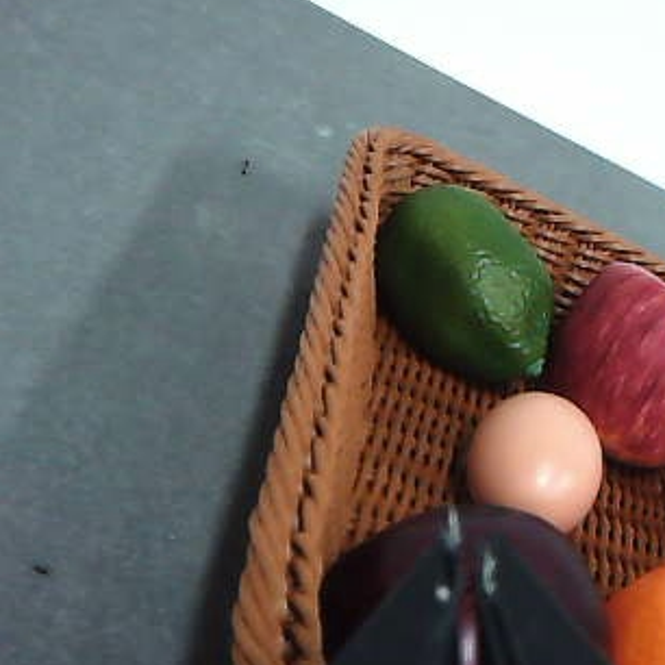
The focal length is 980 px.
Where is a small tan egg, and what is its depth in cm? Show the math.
Pixel: (535, 457)
Edge pixels: (474, 432), (603, 479)
Span in pixels = √((603 - 474)² + (479 - 432)²) = 137 px
True span ≈ 4.3 cm
Depth = focal length × true span / span in pixels = 980 × 4.3 / 137 = 30.8 cm
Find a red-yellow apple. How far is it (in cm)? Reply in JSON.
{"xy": [644, 364], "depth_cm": 35.1}
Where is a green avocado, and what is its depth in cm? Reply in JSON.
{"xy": [466, 279], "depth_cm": 35.4}
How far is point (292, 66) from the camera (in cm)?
57.9
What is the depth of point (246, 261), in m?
0.393
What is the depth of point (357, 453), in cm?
31.0
